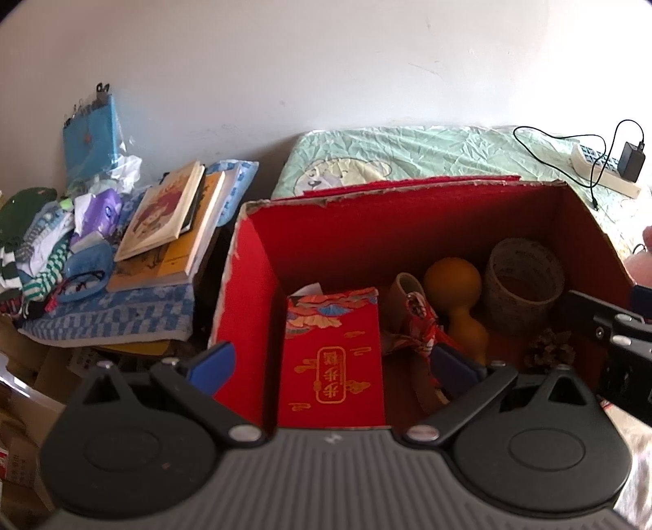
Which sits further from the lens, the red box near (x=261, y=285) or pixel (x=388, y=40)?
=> pixel (x=388, y=40)
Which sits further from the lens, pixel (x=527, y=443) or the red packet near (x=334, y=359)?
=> red packet near (x=334, y=359)
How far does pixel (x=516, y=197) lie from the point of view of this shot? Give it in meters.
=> 0.224
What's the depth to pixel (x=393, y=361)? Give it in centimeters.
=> 25.9
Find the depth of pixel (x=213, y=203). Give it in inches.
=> 18.6
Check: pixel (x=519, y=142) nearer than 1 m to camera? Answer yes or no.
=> Yes.
